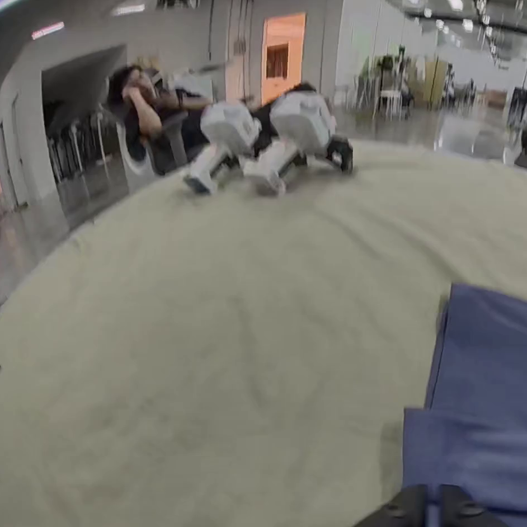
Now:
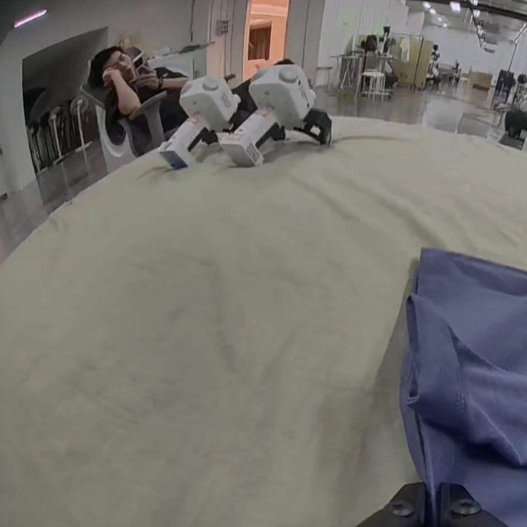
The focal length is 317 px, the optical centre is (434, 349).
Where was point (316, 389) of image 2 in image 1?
[347, 435]
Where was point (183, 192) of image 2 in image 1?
[206, 221]
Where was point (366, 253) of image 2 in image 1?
[393, 291]
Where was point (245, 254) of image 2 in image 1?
[271, 290]
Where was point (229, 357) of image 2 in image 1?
[258, 400]
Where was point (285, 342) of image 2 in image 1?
[315, 386]
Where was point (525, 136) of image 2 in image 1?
out of view
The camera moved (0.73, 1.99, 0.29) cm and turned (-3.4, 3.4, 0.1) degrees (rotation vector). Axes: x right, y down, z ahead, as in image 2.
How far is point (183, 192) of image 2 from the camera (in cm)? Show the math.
In image 1: (206, 221)
Lens distortion: too large to triangulate
Depth by eye ≈ 36.2 cm
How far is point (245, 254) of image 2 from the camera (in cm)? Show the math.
In image 1: (271, 290)
Lens distortion: too large to triangulate
Depth by eye ≈ 27.6 cm
